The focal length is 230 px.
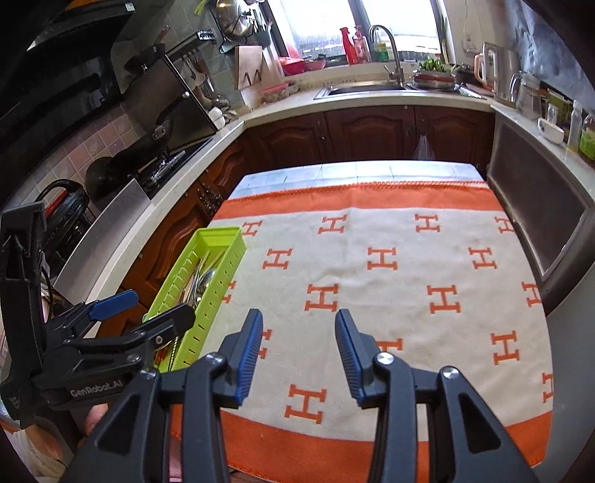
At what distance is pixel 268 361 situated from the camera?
27.5 centimetres

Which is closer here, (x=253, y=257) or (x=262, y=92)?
(x=253, y=257)

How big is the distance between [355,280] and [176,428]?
1.139ft

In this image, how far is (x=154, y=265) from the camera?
0.504 m

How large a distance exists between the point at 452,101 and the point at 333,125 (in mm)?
509

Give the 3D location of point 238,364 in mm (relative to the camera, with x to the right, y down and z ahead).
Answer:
(-24, 43, 80)

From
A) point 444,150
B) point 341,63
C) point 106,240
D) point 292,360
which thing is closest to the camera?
point 292,360

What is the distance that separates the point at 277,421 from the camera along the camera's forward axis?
0.711 ft

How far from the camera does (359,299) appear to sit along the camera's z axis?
30.0 centimetres

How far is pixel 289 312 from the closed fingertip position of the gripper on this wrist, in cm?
19.2

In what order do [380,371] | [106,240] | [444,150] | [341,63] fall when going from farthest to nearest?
[341,63], [444,150], [106,240], [380,371]

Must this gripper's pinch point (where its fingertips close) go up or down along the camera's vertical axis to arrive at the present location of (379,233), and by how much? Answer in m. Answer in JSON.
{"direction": "up", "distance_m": 0.075}

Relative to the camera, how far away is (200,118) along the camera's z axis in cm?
76.3

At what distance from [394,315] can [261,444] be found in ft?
0.766

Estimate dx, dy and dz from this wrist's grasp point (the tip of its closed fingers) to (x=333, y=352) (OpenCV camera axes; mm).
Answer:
(42, 83, 132)

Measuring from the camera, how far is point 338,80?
40.59 inches

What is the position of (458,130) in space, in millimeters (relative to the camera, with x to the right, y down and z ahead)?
(652, -514, 649)

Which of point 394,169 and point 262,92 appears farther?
point 262,92

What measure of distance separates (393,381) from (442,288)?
0.264m

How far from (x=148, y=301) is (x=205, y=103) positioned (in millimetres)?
984

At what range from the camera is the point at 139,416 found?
0.046 m

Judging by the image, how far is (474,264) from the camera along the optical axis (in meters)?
0.274

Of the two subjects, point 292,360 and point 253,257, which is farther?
point 253,257

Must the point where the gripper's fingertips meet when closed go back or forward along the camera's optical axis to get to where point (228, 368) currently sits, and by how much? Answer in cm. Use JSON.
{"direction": "back", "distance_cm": 5.1}

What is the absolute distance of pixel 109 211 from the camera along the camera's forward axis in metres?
0.396

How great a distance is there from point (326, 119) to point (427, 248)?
0.714 metres

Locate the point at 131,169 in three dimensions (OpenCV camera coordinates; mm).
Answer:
(-625, -324, 636)
